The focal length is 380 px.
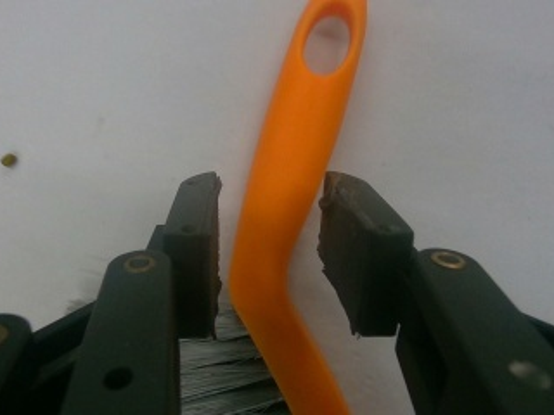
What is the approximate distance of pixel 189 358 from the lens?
0.444ft

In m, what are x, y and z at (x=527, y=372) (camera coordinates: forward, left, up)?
(0.049, -0.031, -0.020)

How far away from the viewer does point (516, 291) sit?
0.141m

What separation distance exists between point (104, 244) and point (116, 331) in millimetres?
93

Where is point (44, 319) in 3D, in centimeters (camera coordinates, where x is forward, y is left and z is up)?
(13.4, 8.8, -4.2)

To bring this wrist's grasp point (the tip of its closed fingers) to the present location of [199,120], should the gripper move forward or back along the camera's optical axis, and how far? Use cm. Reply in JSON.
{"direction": "forward", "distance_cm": 2.6}

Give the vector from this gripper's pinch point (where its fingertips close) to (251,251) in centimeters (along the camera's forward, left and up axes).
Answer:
(1.0, 0.7, -0.8)

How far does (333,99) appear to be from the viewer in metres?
0.125

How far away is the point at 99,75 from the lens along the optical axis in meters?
0.138

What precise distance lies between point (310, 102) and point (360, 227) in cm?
6.0

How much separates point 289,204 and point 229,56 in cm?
6.2

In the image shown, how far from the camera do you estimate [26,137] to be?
0.136 meters

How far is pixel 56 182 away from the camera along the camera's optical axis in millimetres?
136

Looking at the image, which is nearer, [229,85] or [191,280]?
[191,280]

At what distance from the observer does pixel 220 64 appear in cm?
14.0

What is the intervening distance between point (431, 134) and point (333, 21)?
5.5cm

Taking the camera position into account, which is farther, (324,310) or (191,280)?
(324,310)

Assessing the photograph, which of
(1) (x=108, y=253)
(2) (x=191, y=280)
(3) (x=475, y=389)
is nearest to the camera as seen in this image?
(3) (x=475, y=389)

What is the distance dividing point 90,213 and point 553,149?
0.558 ft

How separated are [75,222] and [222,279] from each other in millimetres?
60

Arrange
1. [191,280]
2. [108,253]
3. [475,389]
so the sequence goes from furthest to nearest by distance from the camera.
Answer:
[108,253], [191,280], [475,389]

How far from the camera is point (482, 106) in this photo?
143 mm

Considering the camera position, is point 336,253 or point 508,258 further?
point 508,258

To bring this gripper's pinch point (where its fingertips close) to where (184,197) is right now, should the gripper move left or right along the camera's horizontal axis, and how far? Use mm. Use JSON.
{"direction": "left", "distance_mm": 20}

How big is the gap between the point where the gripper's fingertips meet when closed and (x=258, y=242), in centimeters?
1.2

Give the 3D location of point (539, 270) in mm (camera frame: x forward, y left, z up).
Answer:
(142, -93, -22)

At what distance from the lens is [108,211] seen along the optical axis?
136 millimetres
